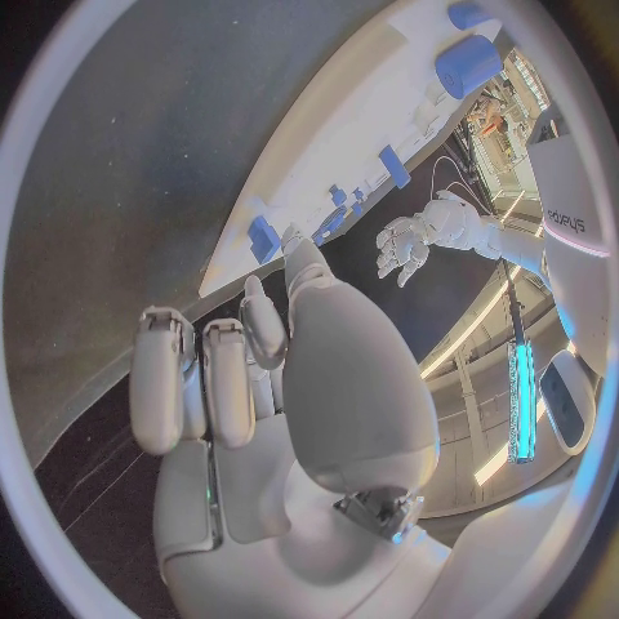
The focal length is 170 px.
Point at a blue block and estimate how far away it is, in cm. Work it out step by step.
Position in the image: (265, 241)
Endpoints: (254, 221), (271, 256)
Apparent span = √((271 - 254)² + (256 - 221)²) = 39 px
True span ≈ 2.6 cm
Depth = focal length × true span / apparent span = 170 × 2.6 / 39 = 11.3 cm
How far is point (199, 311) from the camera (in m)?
0.20
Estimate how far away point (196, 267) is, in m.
0.12
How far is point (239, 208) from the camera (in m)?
0.10
